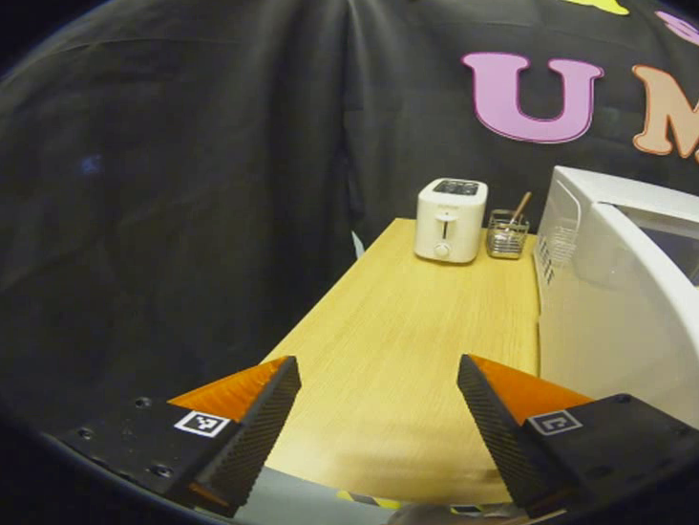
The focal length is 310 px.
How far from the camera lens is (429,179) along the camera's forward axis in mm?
682

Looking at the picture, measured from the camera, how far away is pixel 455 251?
1.724 feet

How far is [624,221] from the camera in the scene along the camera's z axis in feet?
0.66

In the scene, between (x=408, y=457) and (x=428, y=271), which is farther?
(x=428, y=271)

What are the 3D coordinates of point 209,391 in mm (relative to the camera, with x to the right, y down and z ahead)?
(-57, 58, 103)

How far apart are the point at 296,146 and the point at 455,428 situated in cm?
60.2

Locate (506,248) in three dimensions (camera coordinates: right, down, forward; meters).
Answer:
(0.315, -0.030, 0.554)

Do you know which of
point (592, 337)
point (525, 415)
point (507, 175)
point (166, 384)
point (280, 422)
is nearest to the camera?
point (525, 415)

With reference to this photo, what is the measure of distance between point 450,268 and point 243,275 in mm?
387

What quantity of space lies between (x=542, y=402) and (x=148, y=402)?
138 millimetres

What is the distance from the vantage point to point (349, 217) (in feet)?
2.68

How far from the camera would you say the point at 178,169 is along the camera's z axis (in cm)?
39.3

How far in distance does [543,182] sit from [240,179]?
63.4 cm

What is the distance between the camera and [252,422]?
0.281 ft

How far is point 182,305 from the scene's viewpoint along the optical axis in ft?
1.47

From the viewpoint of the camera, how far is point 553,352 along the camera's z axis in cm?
28.6

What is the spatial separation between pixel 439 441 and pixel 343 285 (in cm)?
32.6

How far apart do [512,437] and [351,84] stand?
0.76m

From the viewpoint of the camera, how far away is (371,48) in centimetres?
55.1

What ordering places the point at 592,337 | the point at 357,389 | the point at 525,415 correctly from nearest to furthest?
the point at 525,415, the point at 592,337, the point at 357,389

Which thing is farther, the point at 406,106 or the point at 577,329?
the point at 406,106

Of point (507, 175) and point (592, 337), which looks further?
point (507, 175)

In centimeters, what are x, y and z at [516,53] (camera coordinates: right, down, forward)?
(34.3, -50.8, 42.9)
